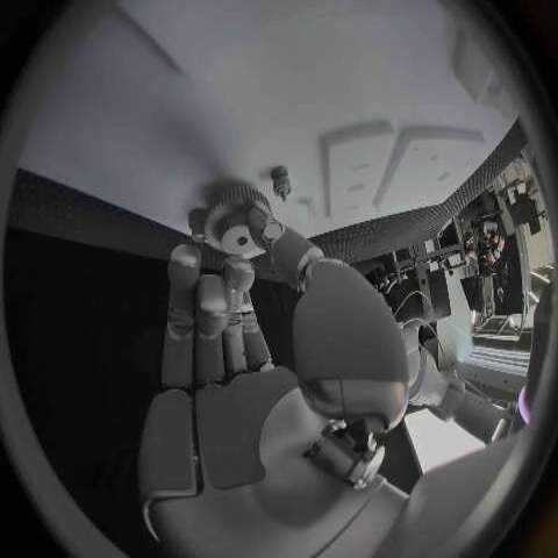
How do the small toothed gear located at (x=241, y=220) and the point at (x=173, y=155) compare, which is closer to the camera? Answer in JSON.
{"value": "point at (x=173, y=155)"}
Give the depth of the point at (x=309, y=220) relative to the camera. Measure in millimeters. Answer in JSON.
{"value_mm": 197}
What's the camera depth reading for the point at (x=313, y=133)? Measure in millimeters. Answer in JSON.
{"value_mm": 81}
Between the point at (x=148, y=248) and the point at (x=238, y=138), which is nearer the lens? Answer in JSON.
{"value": "point at (x=238, y=138)"}
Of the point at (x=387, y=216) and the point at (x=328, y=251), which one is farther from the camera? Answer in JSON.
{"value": "point at (x=328, y=251)"}
